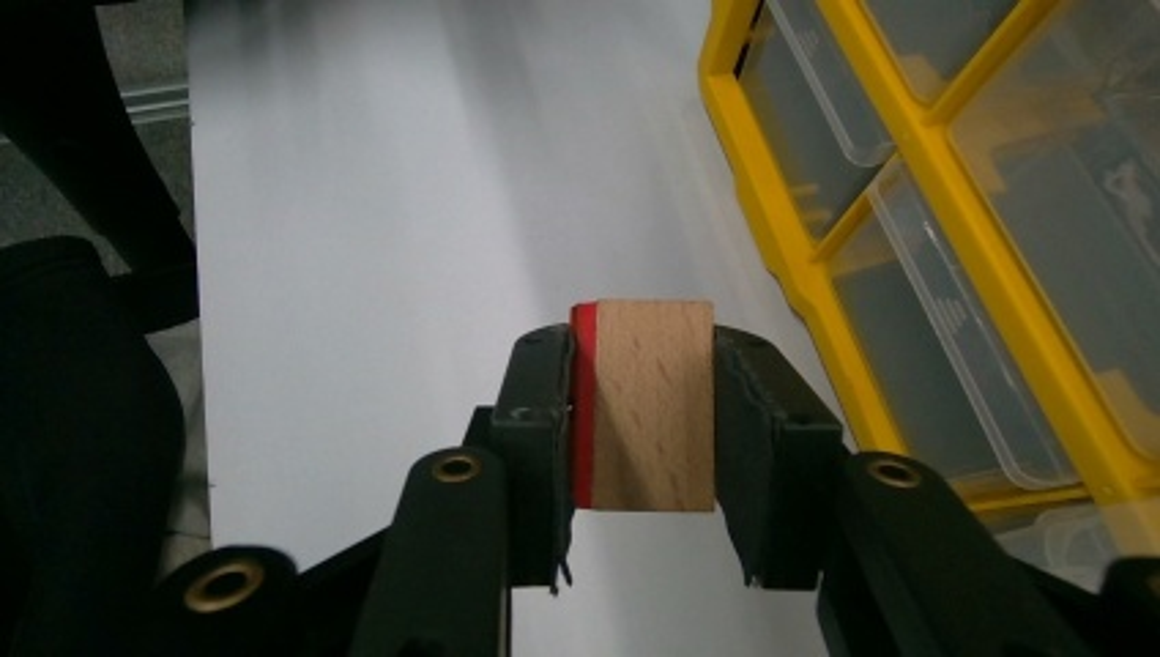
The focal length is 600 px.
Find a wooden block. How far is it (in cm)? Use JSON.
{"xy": [641, 428], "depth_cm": 8.1}
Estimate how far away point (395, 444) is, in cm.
27.1
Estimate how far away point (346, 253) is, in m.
0.305
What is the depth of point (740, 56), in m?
0.317
